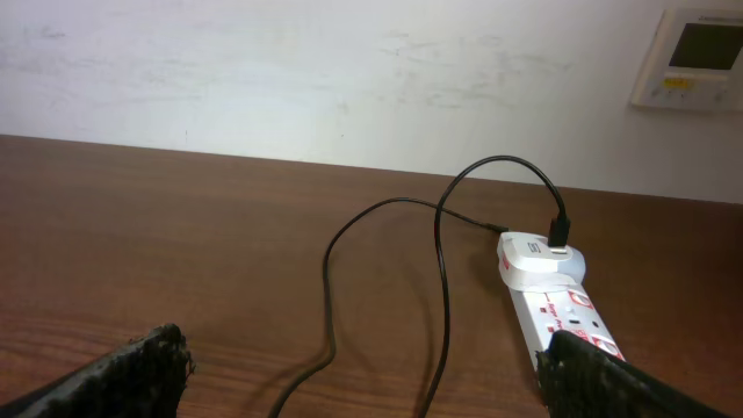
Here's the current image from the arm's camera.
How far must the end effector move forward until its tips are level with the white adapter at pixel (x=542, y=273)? 20.9 cm
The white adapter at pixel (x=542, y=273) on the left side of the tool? no
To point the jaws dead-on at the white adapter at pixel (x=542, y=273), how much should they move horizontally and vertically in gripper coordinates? right: 15.4 cm; down: 12.0 cm
